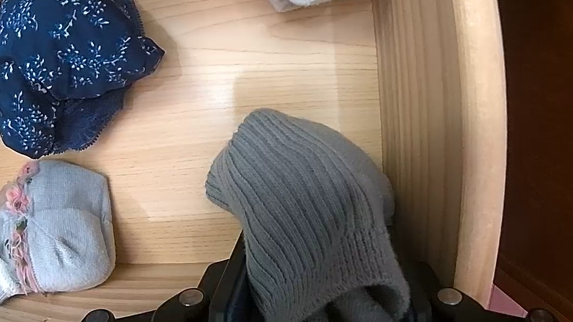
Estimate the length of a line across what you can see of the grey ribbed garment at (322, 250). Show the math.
True size ≈ 4.2 cm
Endpoints: (247, 269), (388, 234)
Apparent size = √((388 − 247)² + (269 − 234)²) = 145 px
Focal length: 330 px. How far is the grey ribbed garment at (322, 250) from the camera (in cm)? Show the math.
Depth = focal length × true size ÷ apparent size = 330 × 4.2 ÷ 145 = 9.6 cm
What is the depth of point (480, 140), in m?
0.092
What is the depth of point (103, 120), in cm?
14.4
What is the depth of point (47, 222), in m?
0.120
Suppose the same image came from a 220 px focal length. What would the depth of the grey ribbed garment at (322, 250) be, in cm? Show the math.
Depth = focal length × true size ÷ apparent size = 220 × 4.2 ÷ 145 = 6.4 cm
